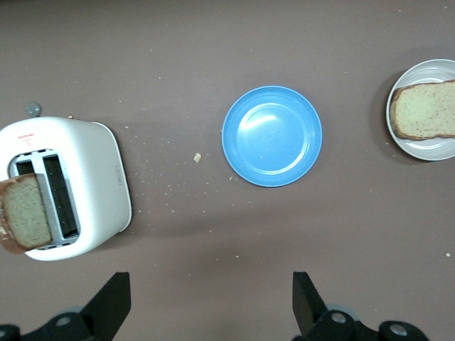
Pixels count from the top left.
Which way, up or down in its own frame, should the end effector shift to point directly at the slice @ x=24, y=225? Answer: Go down.
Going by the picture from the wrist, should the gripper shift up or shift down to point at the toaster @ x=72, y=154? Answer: Move the hand up.
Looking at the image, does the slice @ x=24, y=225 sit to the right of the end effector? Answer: no
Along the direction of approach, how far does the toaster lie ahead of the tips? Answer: Roughly 0.253 m.
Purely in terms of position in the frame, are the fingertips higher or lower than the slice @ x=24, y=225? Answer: In the frame, the fingertips appear lower than the slice @ x=24, y=225.
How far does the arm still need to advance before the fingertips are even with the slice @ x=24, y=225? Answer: About 0.208 m, forward only.
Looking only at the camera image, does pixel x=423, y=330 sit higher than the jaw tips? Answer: No.
